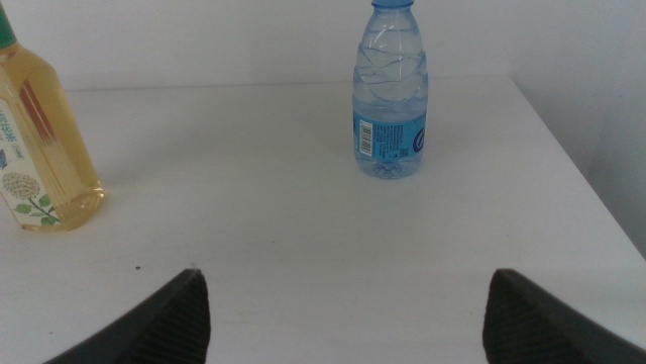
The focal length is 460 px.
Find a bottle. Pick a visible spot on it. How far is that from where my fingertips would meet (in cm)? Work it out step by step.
Where the fingertips would meet: at (348, 303), depth ~ 11.9 cm
Bottle: at (391, 77), depth ~ 36.5 cm
Forward = object depth - fingertip depth = 36.5 - 11.9 = 24.6 cm
Right of the fingertips ~ 4.8 cm
Down from the fingertips ~ -11.4 cm
Total distance = sqrt(forward**2 + right**2 + down**2) = sqrt(24.6**2 + 4.8**2 + (-11.4)**2) = 27.5 cm
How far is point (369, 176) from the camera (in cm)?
43.3
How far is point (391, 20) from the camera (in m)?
0.348
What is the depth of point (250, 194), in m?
0.418
